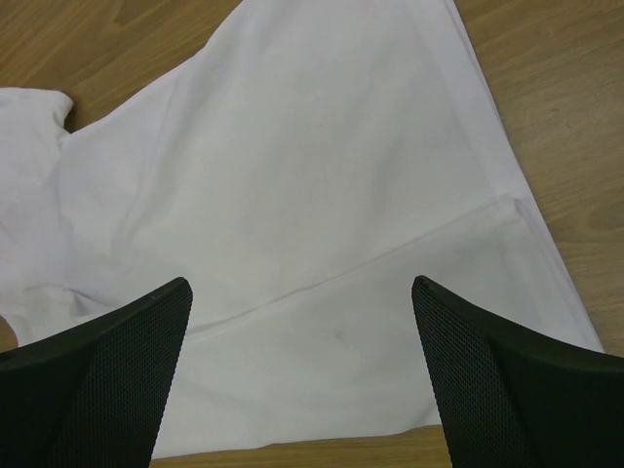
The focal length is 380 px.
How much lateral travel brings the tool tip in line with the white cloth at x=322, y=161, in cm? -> right 1.2
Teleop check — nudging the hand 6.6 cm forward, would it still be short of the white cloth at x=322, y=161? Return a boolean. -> True
